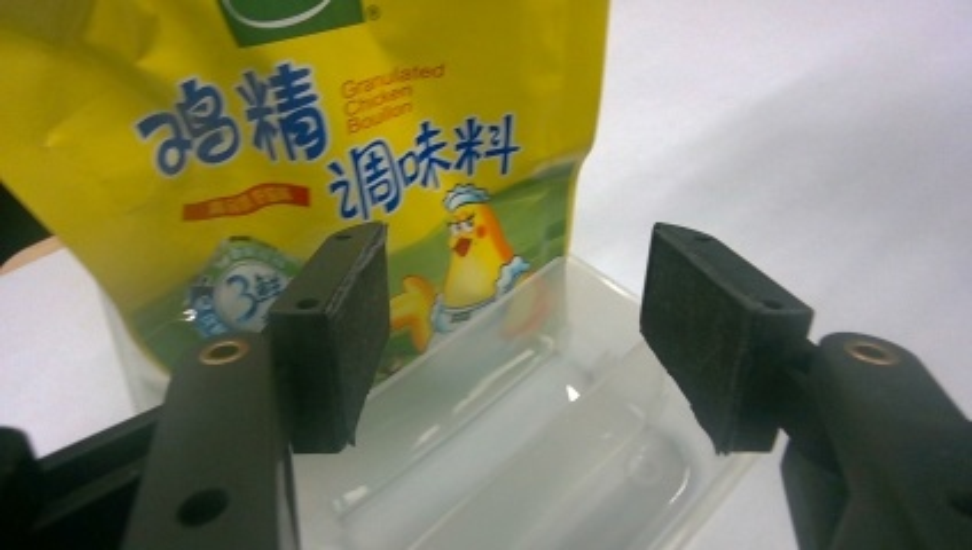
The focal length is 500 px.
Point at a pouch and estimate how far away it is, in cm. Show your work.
Location: (345, 147)
Edge pixels: (21, 200), (571, 200)
Size in the image = 571 - 21 = 550 px
Actual size ≈ 14.3 cm
Distance = focal length × actual size / size in the image = 500 × 14.3 / 550 = 13.0 cm
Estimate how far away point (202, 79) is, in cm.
10.8
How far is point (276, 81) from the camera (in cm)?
11.1
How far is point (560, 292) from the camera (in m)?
0.203
